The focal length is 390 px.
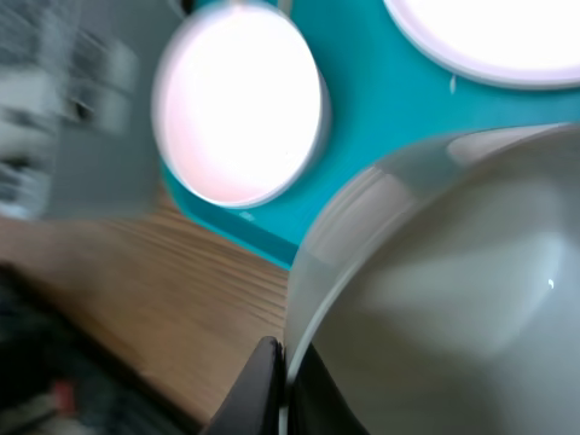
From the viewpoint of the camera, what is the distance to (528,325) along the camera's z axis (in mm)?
138

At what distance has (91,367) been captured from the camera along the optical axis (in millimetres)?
371

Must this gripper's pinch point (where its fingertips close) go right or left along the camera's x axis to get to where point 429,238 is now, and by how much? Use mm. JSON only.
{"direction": "right", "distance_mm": 49}

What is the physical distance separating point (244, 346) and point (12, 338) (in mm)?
225

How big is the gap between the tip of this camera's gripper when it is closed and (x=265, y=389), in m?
0.028

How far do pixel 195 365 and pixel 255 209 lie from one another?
0.506ft

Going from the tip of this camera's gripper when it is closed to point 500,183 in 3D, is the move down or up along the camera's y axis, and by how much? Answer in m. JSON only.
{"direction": "up", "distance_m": 0.045}

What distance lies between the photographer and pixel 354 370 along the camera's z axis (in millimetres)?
137

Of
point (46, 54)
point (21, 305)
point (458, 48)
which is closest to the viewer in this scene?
point (458, 48)

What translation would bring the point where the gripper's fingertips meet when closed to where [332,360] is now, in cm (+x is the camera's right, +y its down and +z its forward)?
(1.6, 1.4, 3.9)

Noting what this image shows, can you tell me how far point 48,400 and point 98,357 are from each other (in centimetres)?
7.5

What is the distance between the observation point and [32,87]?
31.8 centimetres

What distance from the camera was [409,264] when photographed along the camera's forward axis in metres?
0.140

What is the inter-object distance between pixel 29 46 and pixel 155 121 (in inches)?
7.72

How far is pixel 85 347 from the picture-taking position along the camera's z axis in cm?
38.1

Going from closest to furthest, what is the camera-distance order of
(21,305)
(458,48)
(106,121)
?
1. (458,48)
2. (106,121)
3. (21,305)

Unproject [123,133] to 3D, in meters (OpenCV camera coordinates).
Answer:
(-0.122, -0.062, 0.286)

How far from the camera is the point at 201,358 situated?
33.7cm

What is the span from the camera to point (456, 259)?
13.9 centimetres

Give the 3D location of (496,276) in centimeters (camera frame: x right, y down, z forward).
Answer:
(7.3, 2.1, 13.9)

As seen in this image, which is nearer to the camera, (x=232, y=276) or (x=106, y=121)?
(x=106, y=121)

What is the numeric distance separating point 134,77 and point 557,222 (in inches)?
10.53

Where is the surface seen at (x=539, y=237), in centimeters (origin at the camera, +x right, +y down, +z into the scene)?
(8.4, 0.7, 13.2)

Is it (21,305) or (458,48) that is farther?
(21,305)

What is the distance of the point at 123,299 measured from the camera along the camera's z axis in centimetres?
37.6

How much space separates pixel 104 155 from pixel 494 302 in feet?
0.853

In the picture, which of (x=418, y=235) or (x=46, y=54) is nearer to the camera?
(x=418, y=235)
